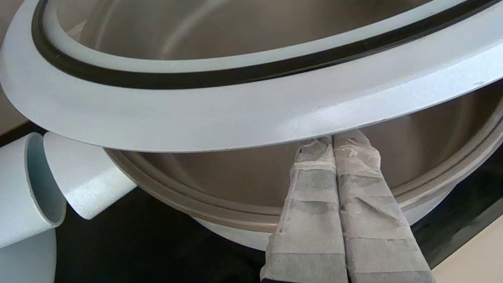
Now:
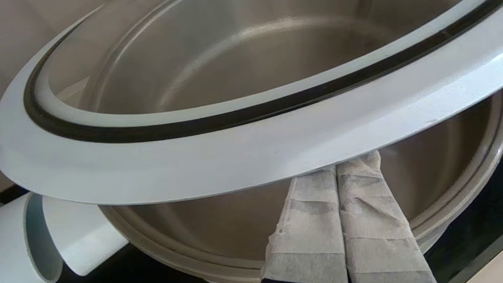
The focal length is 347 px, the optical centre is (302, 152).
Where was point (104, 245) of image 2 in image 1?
[109, 189]
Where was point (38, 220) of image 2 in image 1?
[40, 162]
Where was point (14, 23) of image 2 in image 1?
out of view
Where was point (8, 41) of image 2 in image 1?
out of view
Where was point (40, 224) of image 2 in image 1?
[42, 166]
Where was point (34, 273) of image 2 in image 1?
[38, 215]
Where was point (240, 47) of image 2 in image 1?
out of view
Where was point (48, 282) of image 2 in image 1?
[53, 225]
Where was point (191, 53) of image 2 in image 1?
out of view
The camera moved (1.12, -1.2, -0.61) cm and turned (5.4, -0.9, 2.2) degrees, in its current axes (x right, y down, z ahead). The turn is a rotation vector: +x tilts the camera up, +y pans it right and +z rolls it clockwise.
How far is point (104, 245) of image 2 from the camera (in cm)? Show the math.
Same point in image 1: (109, 189)
Lens distortion: small
Without the rotation = (109, 189) rotated by (-5.4, 0.9, -2.2) degrees = (115, 229)
Parallax in y = 229 - 245 = -16 px
Pixels from centre = 229 - 152 = 77 px
Depth = (focal length × move down - pixels from centre × move ahead) / parallax = (347 × (-1.2) - 77 × (-0.61)) / (-16) = (-416.4 - (-46.97)) / (-16) = -369.43 / (-16) = 23.1 cm
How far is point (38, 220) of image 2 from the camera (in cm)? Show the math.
Same point in image 1: (40, 162)
Lens distortion: small
Without the rotation = (40, 162) rotated by (-5.4, 0.9, -2.2) degrees = (47, 205)
Parallax in y = 205 - 220 = -15 px
Pixels from centre = 205 - 152 = 53 px
Depth = (focal length × move down - pixels from centre × move ahead) / parallax = (347 × (-1.2) - 53 × (-0.61)) / (-15) = (-416.4 - (-32.33)) / (-15) = -384.07 / (-15) = 25.6 cm
